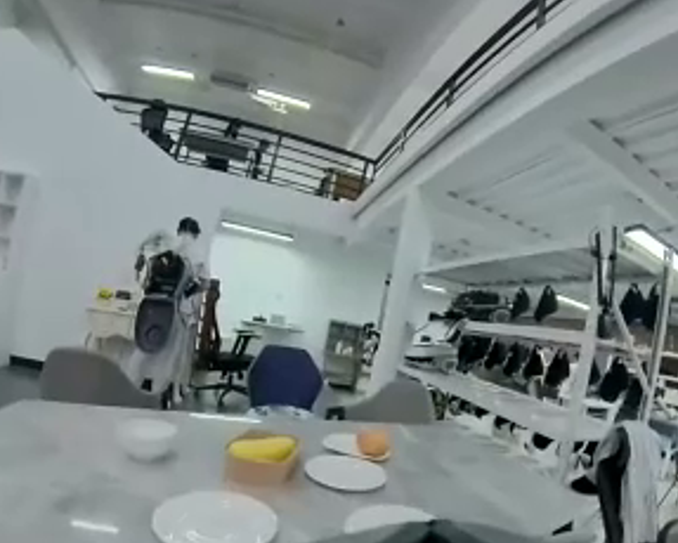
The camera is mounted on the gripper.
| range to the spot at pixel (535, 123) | 75.1 in |
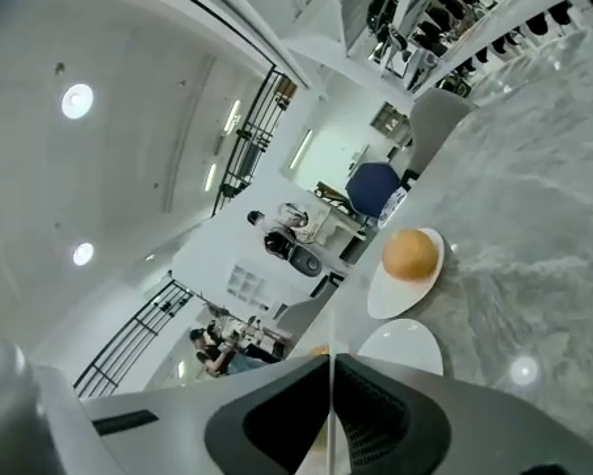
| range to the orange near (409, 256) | 7.7 in |
